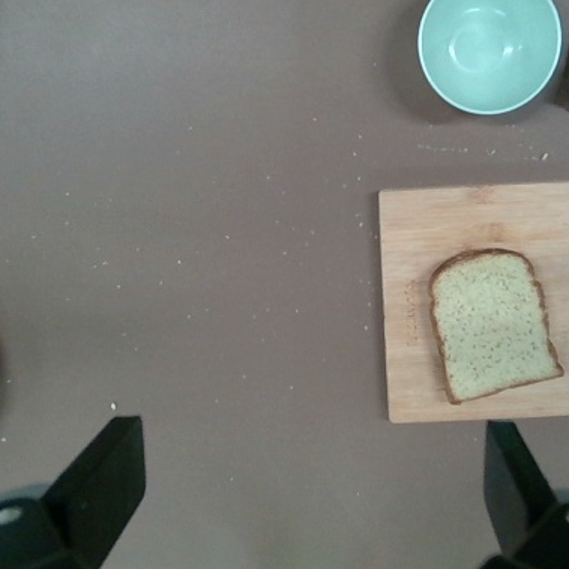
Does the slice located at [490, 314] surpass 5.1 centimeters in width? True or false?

True.

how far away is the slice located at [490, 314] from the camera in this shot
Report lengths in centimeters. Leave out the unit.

55.2

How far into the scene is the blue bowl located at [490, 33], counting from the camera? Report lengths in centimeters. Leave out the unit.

52.0

